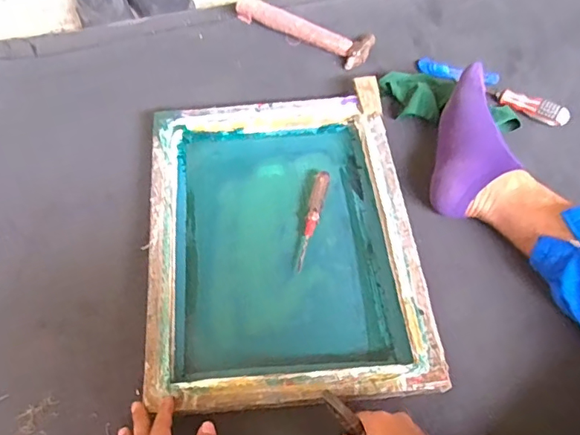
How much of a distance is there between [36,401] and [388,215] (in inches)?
20.26

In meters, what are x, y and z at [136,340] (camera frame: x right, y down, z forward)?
(-0.200, 0.161, 0.637)

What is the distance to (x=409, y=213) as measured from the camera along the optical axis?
70.7 centimetres

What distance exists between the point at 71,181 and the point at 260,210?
1.010 ft

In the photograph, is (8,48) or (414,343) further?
(8,48)

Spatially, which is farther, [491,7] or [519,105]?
[491,7]

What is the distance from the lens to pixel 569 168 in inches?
32.23

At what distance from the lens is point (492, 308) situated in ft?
2.126

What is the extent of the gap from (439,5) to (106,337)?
32.44 inches

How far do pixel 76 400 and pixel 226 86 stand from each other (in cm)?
57.2

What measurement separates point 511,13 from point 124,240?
830 millimetres

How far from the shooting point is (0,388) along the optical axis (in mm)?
588

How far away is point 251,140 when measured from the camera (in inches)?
31.37

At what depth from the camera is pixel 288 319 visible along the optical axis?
66.5 centimetres

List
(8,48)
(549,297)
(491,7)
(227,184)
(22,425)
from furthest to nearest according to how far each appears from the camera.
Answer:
1. (491,7)
2. (8,48)
3. (227,184)
4. (549,297)
5. (22,425)

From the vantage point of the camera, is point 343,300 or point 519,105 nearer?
point 343,300

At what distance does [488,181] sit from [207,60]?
52.3 cm

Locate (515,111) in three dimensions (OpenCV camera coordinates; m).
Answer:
(0.361, -0.170, 0.827)

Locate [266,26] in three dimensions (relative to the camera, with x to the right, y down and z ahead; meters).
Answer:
(-0.043, -0.345, 0.896)

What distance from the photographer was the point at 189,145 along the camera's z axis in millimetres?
794

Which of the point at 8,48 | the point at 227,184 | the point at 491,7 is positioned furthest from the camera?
the point at 491,7

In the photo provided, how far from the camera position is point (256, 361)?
643 mm

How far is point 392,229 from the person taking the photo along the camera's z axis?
69.4 centimetres
